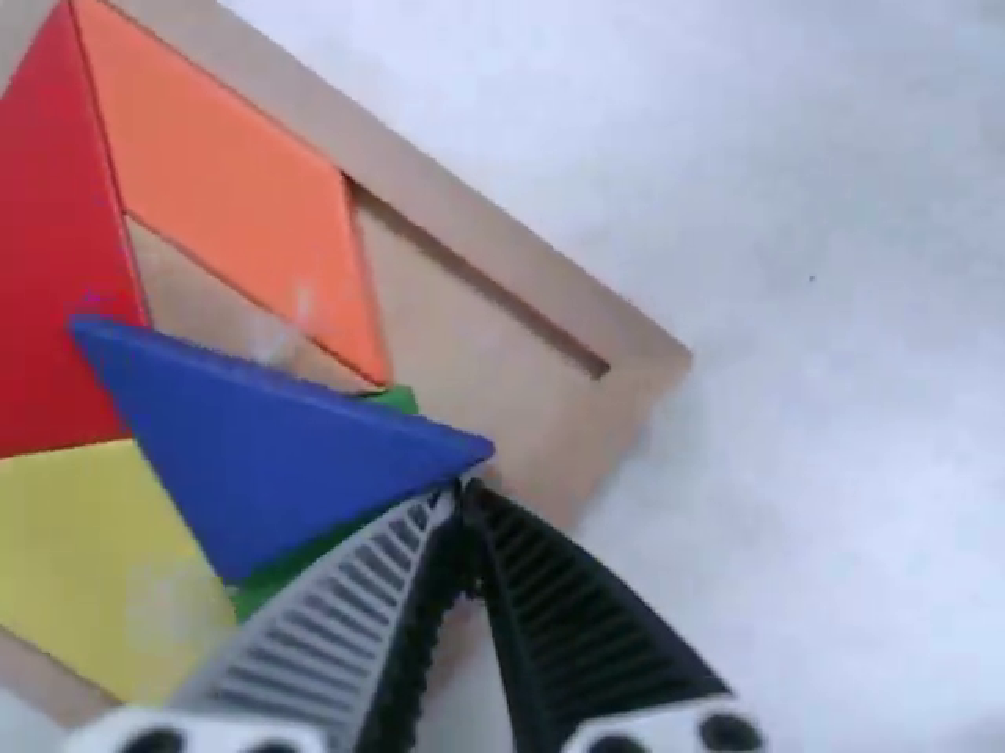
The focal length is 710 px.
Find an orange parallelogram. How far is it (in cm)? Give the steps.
Pixel: (236, 204)
Opposite edges: (188, 253), (277, 126)
Apparent size = sqrt((277 - 188)^2 + (253 - 126)^2) = 155 px
Actual size ≈ 2.3 cm
Depth = focal length * actual size / apparent size = 710 * 2.3 / 155 = 10.5 cm
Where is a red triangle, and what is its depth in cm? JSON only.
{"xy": [47, 283], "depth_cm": 10.9}
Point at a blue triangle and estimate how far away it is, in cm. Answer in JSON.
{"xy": [266, 455], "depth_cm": 10.9}
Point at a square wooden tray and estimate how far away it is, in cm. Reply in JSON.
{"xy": [518, 298], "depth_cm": 10.8}
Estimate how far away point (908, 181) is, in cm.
10.6
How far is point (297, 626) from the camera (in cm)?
9.4
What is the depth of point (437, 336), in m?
0.112
